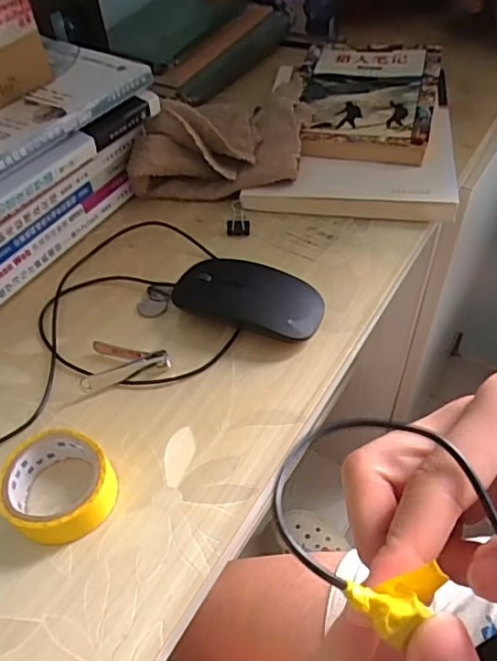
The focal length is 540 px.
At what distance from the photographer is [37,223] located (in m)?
0.441

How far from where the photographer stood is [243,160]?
50.2 cm

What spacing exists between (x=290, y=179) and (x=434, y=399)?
2.885ft

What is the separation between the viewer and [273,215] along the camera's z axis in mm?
495

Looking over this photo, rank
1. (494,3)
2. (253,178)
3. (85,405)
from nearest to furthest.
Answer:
1. (85,405)
2. (253,178)
3. (494,3)

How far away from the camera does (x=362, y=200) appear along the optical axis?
0.476m

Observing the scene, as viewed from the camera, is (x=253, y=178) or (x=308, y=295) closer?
(x=308, y=295)

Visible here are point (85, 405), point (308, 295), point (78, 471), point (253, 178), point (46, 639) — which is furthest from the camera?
point (253, 178)

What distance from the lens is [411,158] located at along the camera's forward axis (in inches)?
20.00

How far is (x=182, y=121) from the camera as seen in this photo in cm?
49.1

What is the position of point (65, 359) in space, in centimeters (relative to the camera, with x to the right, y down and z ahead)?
(-12.6, 2.3, 38.6)

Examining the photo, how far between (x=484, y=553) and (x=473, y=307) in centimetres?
113.2

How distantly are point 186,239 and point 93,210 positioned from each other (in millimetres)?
85

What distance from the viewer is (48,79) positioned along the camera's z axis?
45.5 cm

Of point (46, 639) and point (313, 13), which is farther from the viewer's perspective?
point (313, 13)

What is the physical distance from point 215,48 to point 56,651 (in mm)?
601

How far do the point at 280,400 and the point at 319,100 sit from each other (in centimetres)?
35.8

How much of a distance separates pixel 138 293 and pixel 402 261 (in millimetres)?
210

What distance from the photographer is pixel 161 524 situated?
0.298 m

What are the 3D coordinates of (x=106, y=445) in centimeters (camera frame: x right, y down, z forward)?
(-8.8, 7.3, 33.6)

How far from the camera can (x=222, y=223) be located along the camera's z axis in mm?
489

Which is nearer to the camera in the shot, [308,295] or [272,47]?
[308,295]

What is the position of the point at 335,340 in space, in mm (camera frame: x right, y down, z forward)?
(63, 9, 386)
